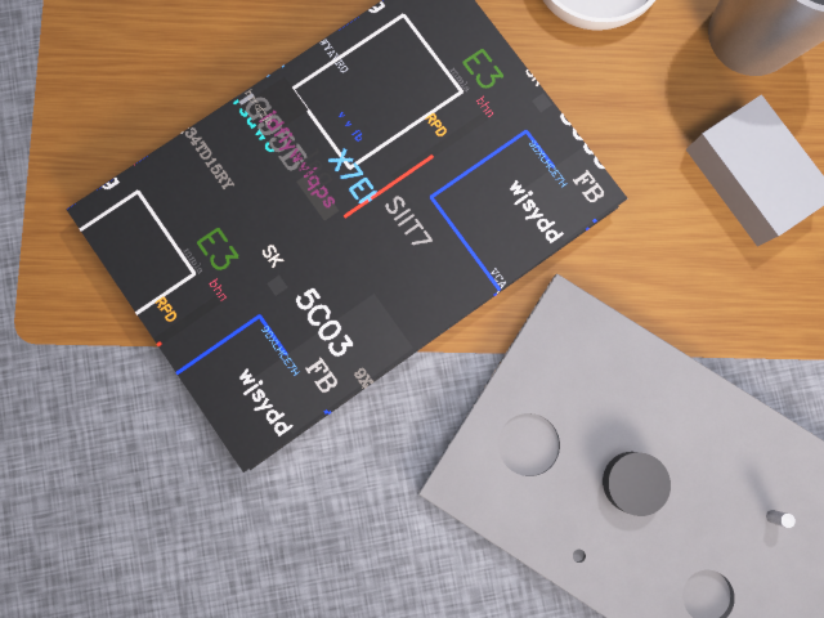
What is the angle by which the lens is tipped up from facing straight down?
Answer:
Around 8°.
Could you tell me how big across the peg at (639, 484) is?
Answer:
Around 0.031 m.
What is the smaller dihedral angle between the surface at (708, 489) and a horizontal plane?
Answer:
Around 0°.
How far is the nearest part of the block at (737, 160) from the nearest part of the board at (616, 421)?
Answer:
Around 0.076 m.
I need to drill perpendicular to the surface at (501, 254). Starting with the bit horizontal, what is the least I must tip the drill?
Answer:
Around 90°.
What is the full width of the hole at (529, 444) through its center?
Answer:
Around 0.032 m.
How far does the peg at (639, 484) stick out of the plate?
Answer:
Around 0.012 m.
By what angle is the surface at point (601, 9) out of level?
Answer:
Around 0°.
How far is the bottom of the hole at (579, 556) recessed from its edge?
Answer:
Around 0.004 m.
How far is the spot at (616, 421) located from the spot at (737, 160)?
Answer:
Around 0.153 m.
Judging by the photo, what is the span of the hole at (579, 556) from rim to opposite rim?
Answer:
Around 0.007 m.
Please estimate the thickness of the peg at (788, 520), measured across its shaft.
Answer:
Around 0.007 m.
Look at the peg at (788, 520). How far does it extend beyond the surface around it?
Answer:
Around 0.016 m.
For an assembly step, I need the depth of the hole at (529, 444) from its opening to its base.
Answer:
Around 0.003 m.
